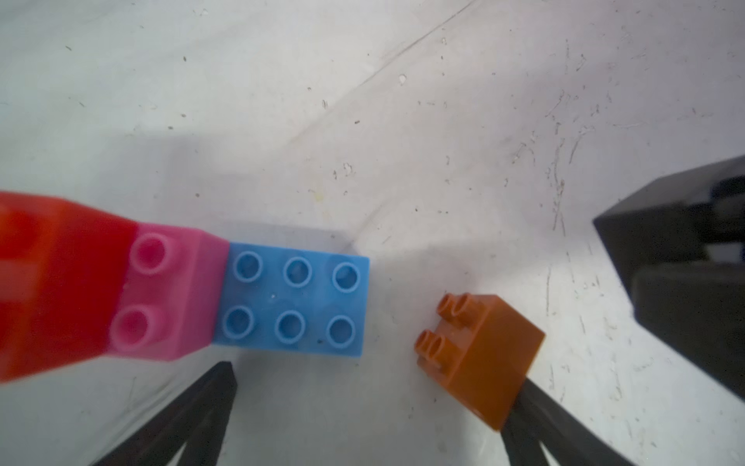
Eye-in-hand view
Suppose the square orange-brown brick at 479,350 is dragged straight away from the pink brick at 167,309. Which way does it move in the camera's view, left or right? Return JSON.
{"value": "right"}
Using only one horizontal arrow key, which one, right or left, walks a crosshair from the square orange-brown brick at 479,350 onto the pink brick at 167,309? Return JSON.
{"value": "left"}
